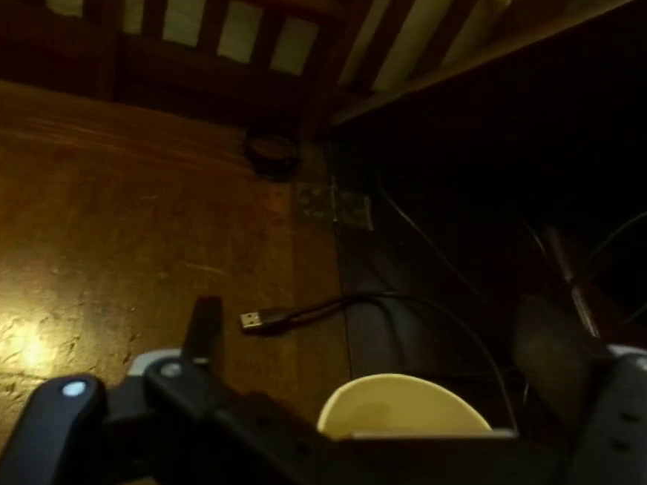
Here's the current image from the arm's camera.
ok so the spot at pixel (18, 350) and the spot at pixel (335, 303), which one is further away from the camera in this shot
The spot at pixel (335, 303)
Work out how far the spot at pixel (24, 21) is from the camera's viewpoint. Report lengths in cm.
90.3 centimeters
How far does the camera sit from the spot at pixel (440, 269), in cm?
46.4 centimeters
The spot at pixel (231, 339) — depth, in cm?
35.5 centimeters
